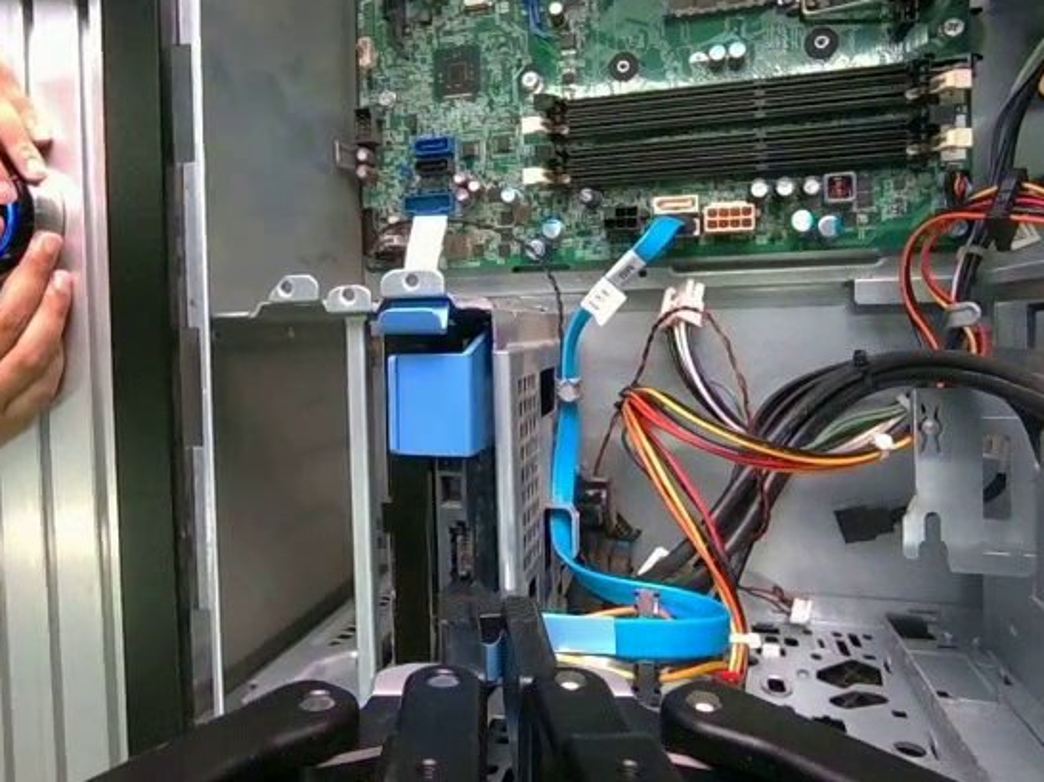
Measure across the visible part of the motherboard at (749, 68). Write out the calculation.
True size: about 24.2 cm
Endpoints: (358, 68), (970, 68)
Apparent size = 970 - 358 = 612 px
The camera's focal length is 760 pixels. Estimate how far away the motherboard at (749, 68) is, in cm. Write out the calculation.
Depth = focal length * true size / apparent size = 760 * 24.2 / 612 = 30.1 cm
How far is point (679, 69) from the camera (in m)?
0.308
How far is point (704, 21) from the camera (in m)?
0.305
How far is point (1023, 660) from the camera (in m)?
0.249
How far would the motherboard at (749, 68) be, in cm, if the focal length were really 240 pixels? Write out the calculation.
Depth = focal length * true size / apparent size = 240 * 24.2 / 612 = 9.5 cm
